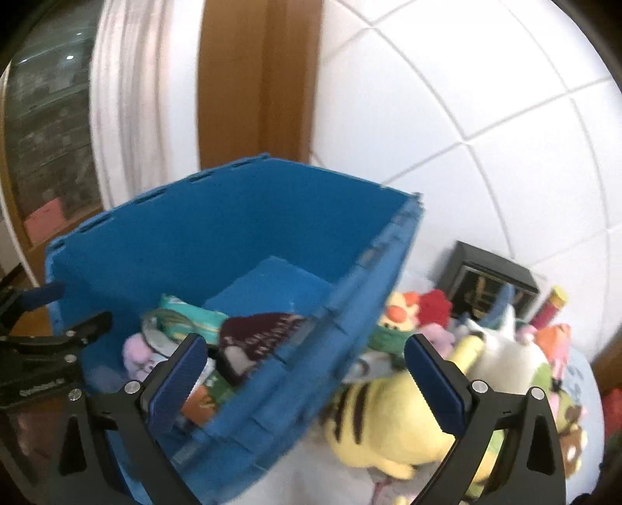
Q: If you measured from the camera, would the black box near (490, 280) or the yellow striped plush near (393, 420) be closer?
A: The yellow striped plush
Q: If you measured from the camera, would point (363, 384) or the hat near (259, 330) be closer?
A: Point (363, 384)
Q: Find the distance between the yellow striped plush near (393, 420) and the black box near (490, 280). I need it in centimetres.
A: 46.1 cm
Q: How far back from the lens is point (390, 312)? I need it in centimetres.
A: 46.4 cm
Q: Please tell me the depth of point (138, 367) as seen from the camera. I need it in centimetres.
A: 27.4 cm
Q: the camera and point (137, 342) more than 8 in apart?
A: Yes
